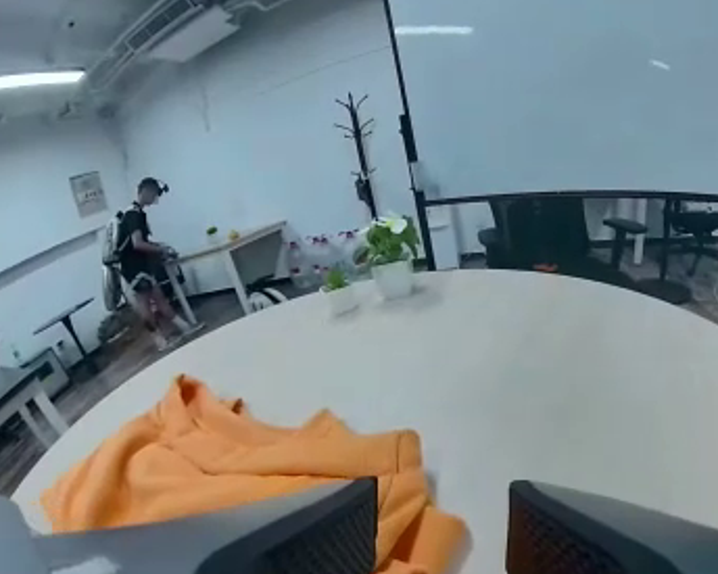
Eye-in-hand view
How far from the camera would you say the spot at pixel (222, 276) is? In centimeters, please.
Roughly 428.1 centimeters.
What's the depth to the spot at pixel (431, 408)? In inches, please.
Roughly 10.8 inches.
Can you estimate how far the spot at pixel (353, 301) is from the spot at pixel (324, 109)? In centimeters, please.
Roughly 298.5 centimeters.
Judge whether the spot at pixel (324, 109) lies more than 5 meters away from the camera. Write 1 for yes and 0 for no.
0
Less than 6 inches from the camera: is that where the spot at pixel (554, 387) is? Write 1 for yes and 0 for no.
0
